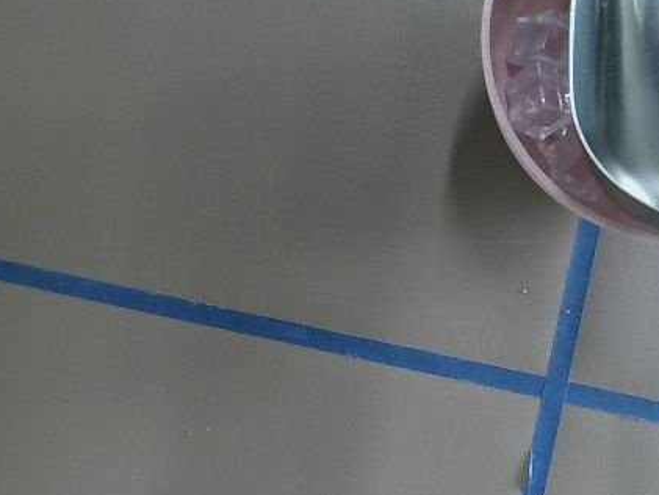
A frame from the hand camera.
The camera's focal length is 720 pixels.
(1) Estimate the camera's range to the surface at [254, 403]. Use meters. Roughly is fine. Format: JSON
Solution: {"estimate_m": 0.33}
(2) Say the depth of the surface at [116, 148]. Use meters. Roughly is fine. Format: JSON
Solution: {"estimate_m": 0.35}
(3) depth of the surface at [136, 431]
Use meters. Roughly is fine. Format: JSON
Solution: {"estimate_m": 0.34}
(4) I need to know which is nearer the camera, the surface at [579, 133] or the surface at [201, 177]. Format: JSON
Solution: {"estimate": "surface at [579, 133]"}
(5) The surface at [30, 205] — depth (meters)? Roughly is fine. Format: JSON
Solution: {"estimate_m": 0.35}
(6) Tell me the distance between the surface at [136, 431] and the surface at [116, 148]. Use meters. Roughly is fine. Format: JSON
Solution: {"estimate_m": 0.13}
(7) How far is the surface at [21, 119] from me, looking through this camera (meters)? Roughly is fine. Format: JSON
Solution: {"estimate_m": 0.35}
